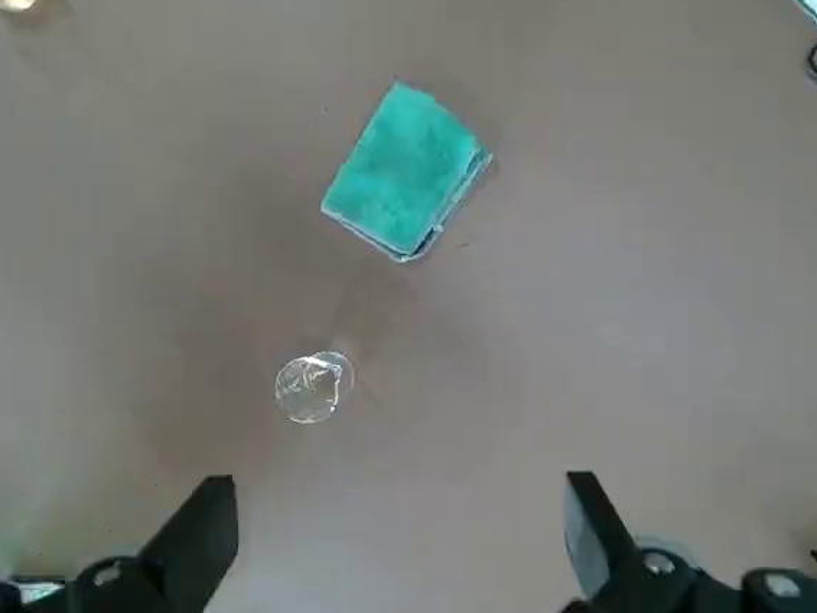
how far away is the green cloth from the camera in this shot 21.3 inches
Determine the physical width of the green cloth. 4.4 inches
